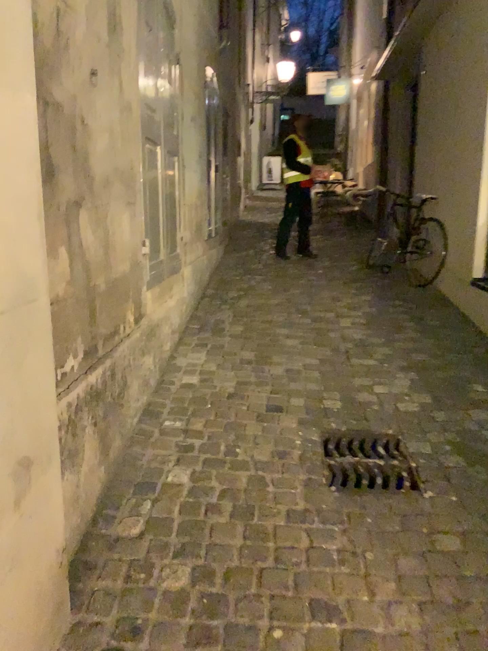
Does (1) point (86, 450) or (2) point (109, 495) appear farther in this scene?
(2) point (109, 495)

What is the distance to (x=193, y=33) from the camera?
14.7 ft

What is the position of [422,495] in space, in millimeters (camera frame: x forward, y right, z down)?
(2105, 698, 692)

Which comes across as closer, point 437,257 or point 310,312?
point 310,312

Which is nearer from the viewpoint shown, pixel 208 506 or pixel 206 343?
pixel 208 506

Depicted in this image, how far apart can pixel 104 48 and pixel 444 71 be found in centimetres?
369

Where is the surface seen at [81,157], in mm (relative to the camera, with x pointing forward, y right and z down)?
(1868, -559, -556)

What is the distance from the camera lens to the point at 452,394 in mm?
2951

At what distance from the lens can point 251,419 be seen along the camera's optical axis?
2.69m

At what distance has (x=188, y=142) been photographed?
14.3 ft

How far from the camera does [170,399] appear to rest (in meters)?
2.85

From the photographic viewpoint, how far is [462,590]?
1638 millimetres

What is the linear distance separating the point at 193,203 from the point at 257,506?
10.8 feet

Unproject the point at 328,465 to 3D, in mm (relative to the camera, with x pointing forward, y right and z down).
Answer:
(2328, 366, 634)

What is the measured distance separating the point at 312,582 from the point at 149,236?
1879 mm

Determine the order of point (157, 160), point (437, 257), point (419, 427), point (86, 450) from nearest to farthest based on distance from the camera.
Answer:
1. point (86, 450)
2. point (419, 427)
3. point (157, 160)
4. point (437, 257)

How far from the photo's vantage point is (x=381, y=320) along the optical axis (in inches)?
168

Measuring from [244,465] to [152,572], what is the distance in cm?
69

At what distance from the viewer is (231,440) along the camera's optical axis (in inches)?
98.0

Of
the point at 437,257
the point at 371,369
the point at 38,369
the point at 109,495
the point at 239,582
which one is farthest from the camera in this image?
the point at 437,257

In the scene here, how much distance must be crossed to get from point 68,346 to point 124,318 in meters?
0.69

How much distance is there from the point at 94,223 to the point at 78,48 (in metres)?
0.59

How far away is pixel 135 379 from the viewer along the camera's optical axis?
262 centimetres
